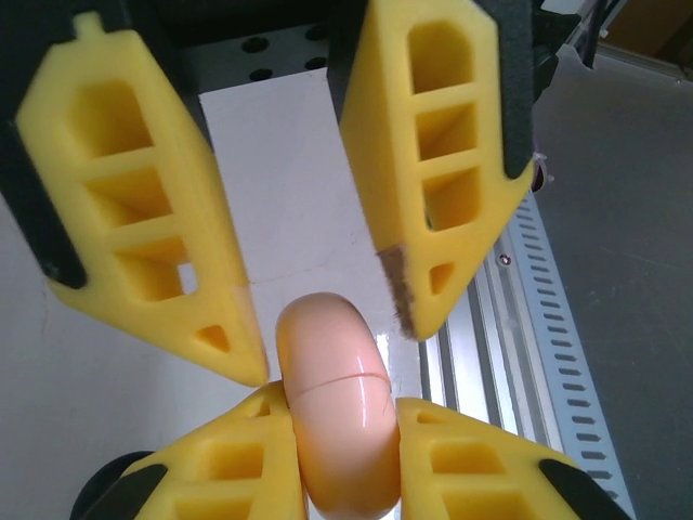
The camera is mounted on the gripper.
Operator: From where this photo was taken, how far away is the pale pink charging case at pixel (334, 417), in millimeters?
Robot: It's about 70 millimeters away.
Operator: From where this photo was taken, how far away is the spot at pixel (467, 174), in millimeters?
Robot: It's about 77 millimeters away.
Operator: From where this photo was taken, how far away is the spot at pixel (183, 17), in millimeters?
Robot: It's about 88 millimeters away.
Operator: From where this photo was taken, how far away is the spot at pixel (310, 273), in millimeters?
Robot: It's about 290 millimeters away.
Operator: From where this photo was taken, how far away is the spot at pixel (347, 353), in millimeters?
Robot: It's about 76 millimeters away.
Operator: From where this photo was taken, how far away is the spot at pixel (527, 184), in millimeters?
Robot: It's about 77 millimeters away.
